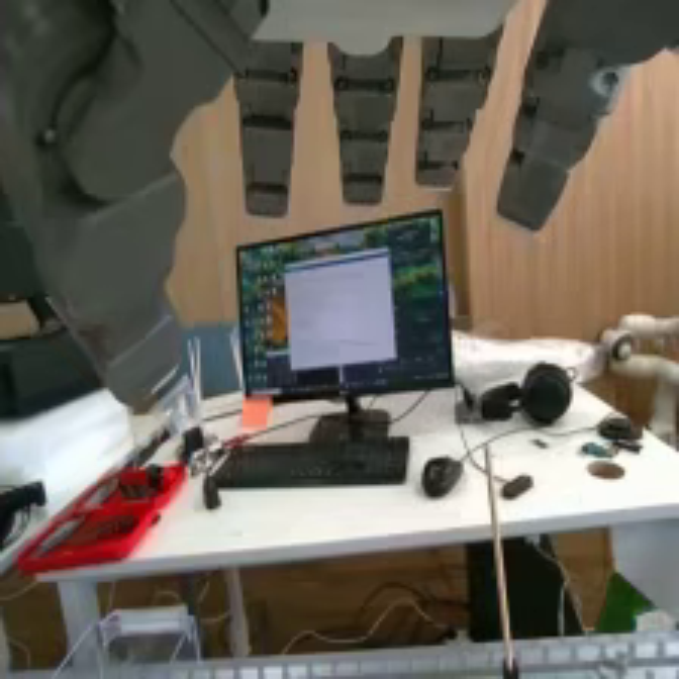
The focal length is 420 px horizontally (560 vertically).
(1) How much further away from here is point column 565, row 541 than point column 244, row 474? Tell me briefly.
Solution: Close to 0.91 meters.
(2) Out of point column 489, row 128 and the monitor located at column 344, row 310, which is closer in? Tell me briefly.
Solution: Closer: the monitor located at column 344, row 310
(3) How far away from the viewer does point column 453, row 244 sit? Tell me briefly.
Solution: 2.62 meters or so.
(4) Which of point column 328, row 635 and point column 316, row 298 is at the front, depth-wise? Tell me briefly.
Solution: Looks like point column 316, row 298.
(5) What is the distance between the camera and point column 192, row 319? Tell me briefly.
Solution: Looks like 2.81 meters.
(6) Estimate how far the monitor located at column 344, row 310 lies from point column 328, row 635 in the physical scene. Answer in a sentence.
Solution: They're about 1.06 meters apart.
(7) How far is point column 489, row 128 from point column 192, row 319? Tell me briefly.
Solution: Roughly 2.08 meters in a straight line.
